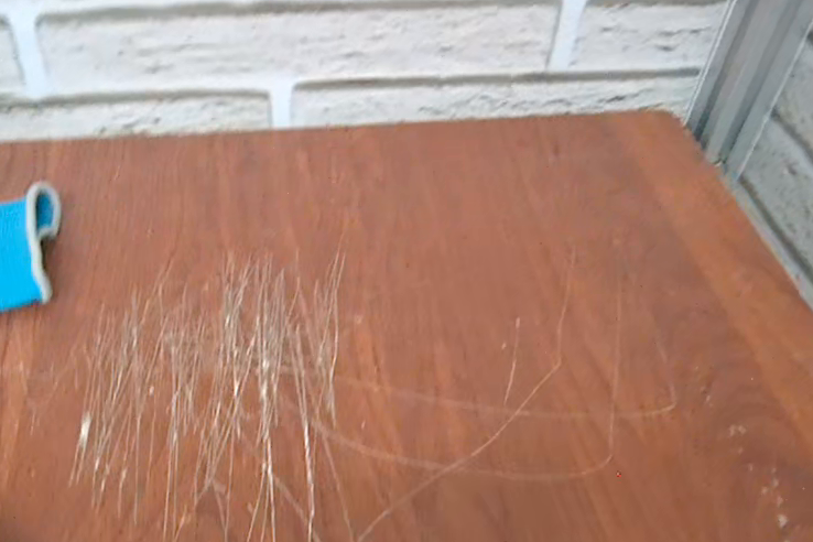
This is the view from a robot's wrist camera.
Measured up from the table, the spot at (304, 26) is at 51 mm.
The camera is 257 mm above the table.
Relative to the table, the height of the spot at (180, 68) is 31 mm.
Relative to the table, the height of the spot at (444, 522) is 0 mm.
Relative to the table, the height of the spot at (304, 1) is 64 mm.
